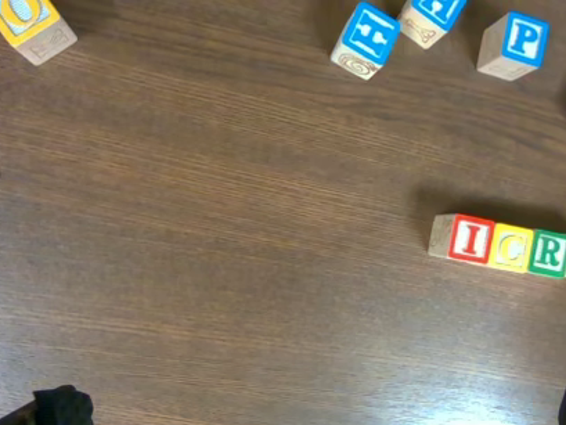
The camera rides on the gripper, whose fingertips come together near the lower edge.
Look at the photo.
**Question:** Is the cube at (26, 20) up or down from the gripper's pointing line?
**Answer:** Up.

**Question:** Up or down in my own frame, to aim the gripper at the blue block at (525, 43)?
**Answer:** Up.

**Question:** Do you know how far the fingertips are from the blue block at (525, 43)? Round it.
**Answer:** Roughly 30cm.

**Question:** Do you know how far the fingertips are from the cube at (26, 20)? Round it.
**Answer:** Roughly 26cm.

